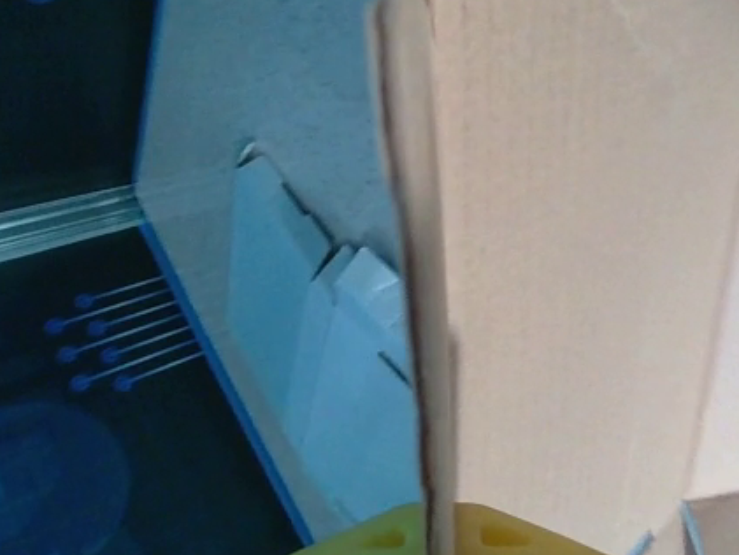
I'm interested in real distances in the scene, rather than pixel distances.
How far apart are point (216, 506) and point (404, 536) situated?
742mm

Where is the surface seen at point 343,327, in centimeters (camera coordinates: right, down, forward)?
(-1.7, 3.4, 46.7)

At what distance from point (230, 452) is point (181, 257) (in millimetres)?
228

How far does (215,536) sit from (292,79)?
1.676 feet

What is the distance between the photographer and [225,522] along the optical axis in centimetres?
76.3

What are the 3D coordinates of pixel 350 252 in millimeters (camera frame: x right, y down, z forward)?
(-12, -17, 469)

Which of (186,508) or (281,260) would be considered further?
(186,508)

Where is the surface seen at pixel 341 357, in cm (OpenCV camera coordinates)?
(-1.9, 5.6, 48.2)

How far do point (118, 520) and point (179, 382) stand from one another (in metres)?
0.163

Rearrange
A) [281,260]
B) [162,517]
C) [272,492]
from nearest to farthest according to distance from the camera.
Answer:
1. [281,260]
2. [162,517]
3. [272,492]

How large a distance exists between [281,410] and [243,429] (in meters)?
0.241

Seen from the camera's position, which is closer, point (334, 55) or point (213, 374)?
point (334, 55)

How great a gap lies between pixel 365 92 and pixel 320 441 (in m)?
0.283

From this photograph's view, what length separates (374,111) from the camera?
0.408m

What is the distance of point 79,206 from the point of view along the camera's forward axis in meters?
0.851

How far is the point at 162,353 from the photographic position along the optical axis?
2.723ft

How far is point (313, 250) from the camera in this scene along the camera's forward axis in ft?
1.605

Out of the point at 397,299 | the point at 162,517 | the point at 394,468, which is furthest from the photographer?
the point at 162,517

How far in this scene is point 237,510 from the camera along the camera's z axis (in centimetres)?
77.4

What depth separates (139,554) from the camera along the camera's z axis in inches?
28.37

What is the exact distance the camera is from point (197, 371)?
2.739 feet

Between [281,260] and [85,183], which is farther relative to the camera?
[85,183]

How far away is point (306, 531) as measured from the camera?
748 millimetres
